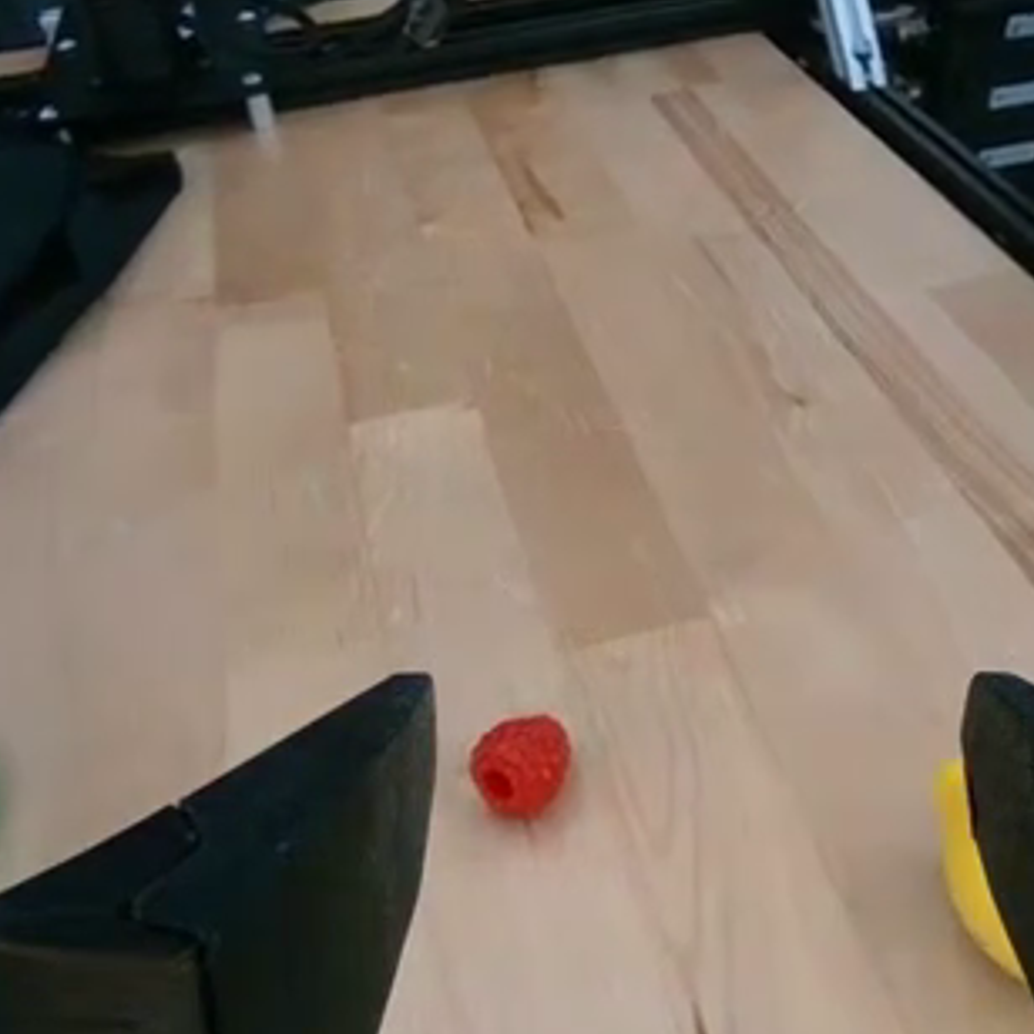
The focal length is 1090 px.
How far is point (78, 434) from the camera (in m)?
0.403
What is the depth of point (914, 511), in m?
0.348
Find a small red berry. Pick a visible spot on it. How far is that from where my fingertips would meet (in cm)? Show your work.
Where the fingertips would meet: pixel (708, 731), depth ~ 11.0 cm
Small red berry: pixel (522, 760), depth ~ 26.6 cm
Ahead = object depth - fingertip depth = 26.6 - 11.0 = 15.6 cm
Right of the fingertips ~ -3.1 cm
Down from the fingertips ~ 3.4 cm
Straight-line distance = sqrt(ahead**2 + right**2 + down**2) = sqrt(15.6**2 + (-3.1)**2 + 3.4**2) = 16.3 cm
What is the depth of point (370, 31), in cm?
62.0
